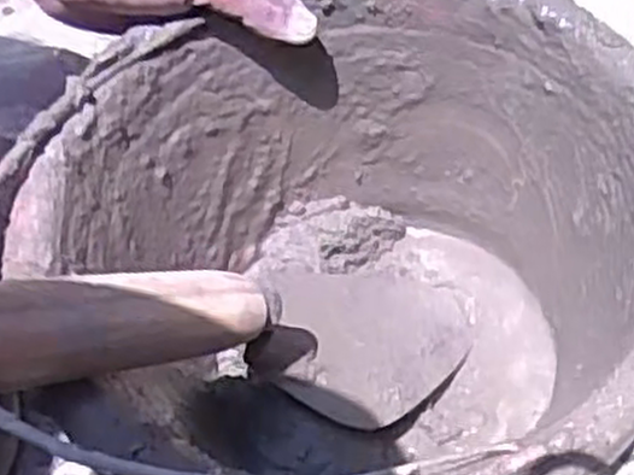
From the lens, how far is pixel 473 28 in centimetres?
41.3

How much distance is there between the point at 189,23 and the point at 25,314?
0.161 m

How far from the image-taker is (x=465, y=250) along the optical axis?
0.503 meters

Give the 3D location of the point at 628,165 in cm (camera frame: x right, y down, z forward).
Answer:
(12.6, -2.9, 37.3)

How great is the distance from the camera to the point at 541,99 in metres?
0.415

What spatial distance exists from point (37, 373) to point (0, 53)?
398mm

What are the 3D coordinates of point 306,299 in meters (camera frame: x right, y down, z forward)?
(-0.004, 0.030, 0.449)

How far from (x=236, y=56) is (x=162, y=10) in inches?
1.52

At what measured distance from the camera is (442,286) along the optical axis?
491 millimetres

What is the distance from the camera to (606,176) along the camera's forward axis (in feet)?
1.288

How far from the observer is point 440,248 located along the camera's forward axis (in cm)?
50.7

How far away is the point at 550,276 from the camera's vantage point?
1.509 feet

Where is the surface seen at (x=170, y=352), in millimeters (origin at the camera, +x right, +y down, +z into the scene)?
(-49, 39, 327)

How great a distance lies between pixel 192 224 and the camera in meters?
0.447

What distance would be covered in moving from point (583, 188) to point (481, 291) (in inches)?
3.71

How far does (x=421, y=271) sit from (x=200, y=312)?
0.188 meters

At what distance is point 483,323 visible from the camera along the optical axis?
1.563ft
